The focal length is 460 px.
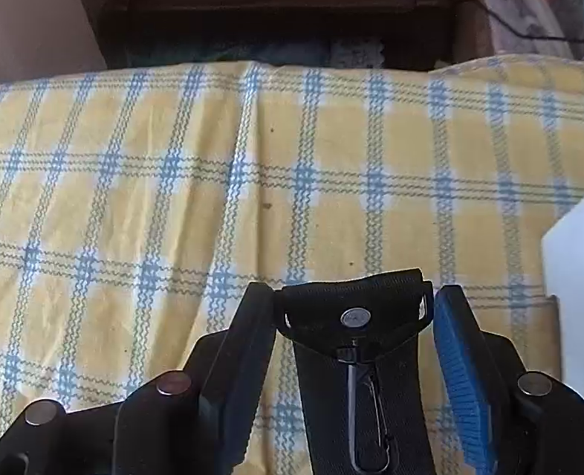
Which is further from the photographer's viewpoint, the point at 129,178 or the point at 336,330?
the point at 129,178

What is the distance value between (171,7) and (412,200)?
1.407 feet

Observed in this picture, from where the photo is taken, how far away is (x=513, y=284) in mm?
168

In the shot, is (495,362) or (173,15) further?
(173,15)

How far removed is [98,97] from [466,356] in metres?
0.197

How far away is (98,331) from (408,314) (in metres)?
0.115

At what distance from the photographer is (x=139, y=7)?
47.6 cm

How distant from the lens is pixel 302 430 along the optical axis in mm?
152

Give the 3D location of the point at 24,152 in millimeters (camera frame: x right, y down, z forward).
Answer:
(-132, -37, 195)

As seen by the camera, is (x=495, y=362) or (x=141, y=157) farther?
(x=141, y=157)

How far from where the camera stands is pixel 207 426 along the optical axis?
0.075m

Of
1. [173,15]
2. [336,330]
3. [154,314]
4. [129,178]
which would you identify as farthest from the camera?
[173,15]

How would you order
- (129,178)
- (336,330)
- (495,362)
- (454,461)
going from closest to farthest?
(495,362) → (336,330) → (454,461) → (129,178)

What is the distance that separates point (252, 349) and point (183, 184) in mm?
104

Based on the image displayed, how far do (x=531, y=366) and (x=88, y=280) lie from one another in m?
0.177

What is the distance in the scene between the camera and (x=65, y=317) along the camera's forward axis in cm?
16.6

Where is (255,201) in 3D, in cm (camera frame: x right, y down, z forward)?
(-1.4, -1.4, 18.1)

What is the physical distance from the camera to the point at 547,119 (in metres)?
0.193

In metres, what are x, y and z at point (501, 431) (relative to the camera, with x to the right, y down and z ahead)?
(0.034, 0.034, 0.068)

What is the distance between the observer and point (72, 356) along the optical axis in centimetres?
16.0

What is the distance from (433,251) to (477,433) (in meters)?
0.109

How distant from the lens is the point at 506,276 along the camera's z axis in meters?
0.170

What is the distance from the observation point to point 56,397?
154 mm
